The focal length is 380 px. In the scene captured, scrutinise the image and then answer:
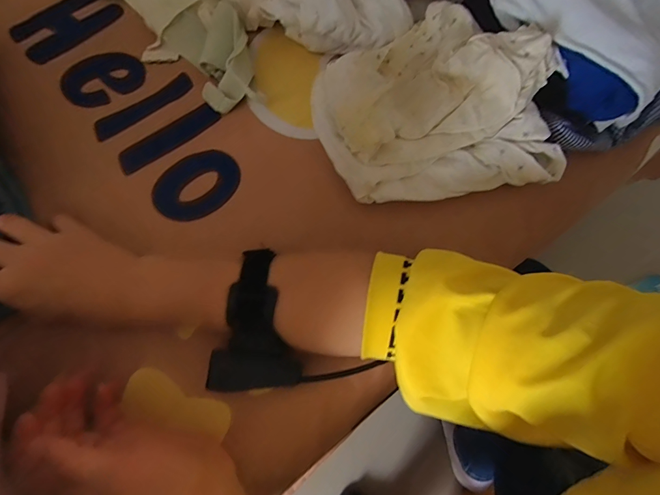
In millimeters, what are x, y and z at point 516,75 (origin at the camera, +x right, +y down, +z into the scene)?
(158, -145, 310)

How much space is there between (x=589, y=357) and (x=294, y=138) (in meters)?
0.30

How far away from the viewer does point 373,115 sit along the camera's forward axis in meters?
0.31

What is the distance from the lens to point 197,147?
0.39 m

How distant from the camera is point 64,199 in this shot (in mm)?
354

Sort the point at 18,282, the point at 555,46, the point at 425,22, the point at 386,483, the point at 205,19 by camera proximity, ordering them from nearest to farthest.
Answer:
the point at 18,282 → the point at 555,46 → the point at 425,22 → the point at 205,19 → the point at 386,483

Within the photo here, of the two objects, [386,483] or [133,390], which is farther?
[386,483]

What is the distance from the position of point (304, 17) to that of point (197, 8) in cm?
12.4

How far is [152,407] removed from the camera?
1.011 feet

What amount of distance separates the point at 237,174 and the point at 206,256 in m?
0.10

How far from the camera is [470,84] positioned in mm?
347

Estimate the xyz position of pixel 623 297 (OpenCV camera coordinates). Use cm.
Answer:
(17.4, 3.0, 21.9)

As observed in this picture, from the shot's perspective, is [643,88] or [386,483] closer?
[643,88]

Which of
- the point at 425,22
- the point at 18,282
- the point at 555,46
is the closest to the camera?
the point at 18,282

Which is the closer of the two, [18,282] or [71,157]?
[18,282]

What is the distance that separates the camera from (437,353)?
25.5 cm

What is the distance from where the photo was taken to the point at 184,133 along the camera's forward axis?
1.304 ft

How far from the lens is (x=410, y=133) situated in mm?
330

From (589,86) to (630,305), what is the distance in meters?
0.22

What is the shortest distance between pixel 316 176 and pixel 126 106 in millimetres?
230

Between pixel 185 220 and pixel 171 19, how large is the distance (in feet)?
0.77

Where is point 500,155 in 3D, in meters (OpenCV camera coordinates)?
(0.156, -0.083, 0.337)

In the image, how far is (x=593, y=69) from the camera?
12.61 inches
